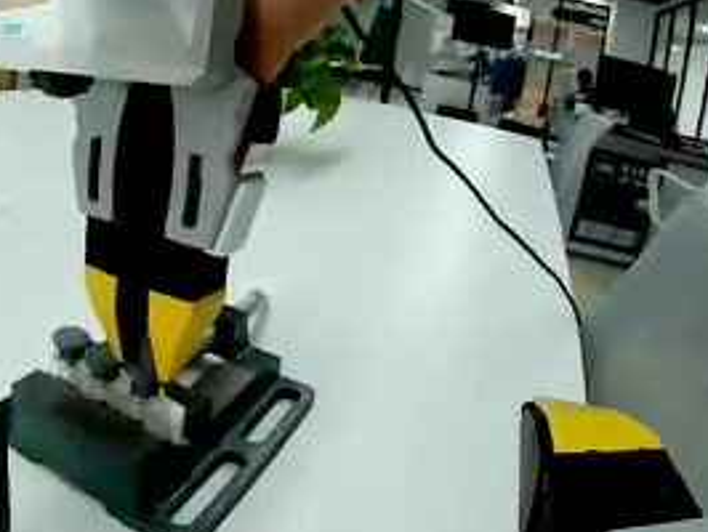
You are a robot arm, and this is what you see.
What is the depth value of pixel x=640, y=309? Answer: ~44.8 centimeters
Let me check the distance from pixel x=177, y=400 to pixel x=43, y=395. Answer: ~6.5 centimeters
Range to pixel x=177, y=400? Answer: ~26.0 centimeters
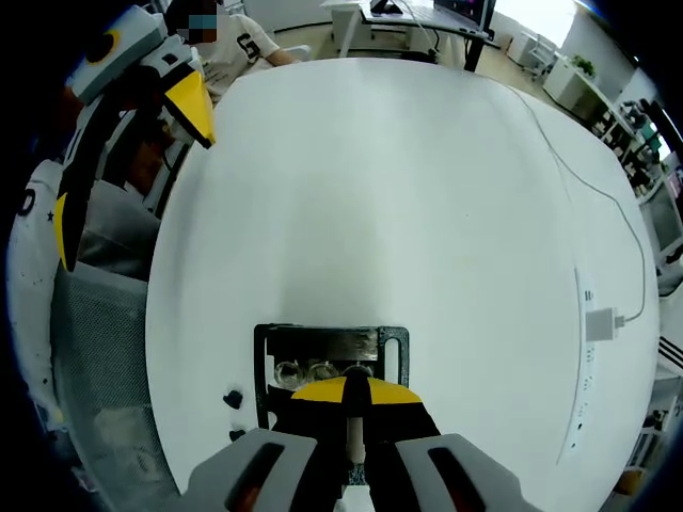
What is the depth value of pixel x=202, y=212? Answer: ~22.8 centimeters
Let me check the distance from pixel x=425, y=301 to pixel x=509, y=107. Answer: ~42.7 centimeters
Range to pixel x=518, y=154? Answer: ~23.8 centimeters
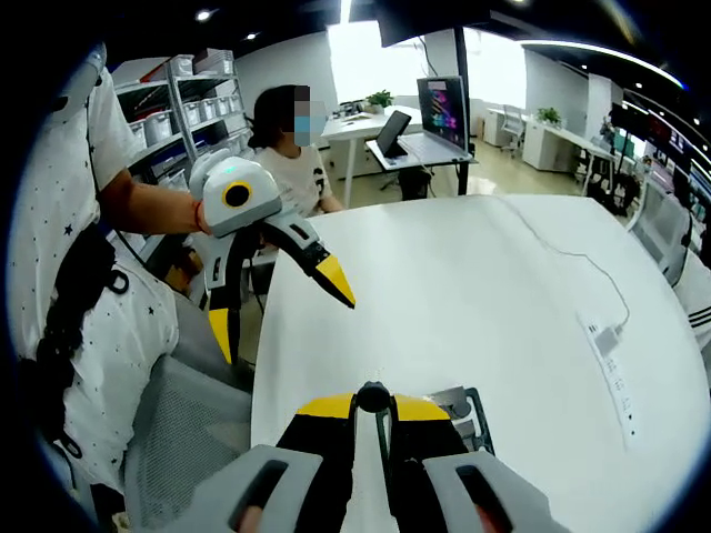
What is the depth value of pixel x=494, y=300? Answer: ~36.8 centimeters
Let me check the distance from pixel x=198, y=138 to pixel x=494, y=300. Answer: ~273.5 centimeters
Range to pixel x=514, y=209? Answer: ~55.4 centimeters
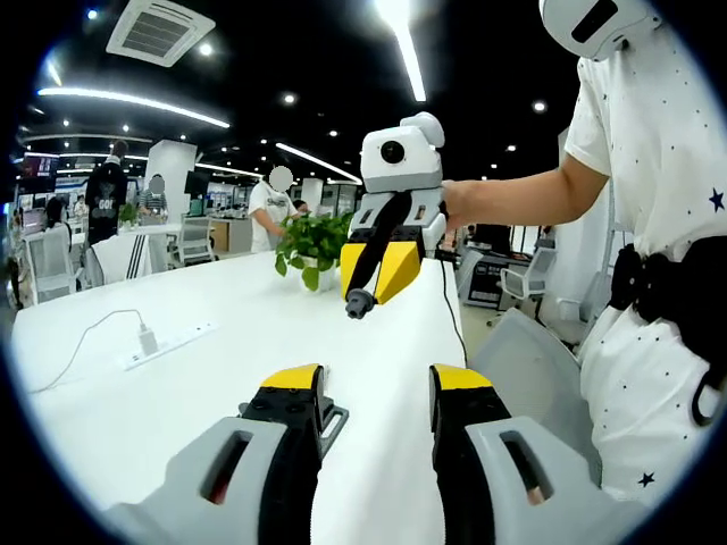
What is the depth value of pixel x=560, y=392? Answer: ~21.1 centimeters
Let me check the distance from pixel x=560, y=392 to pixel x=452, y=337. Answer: ~41.2 centimeters
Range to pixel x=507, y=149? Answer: ~387.1 centimeters
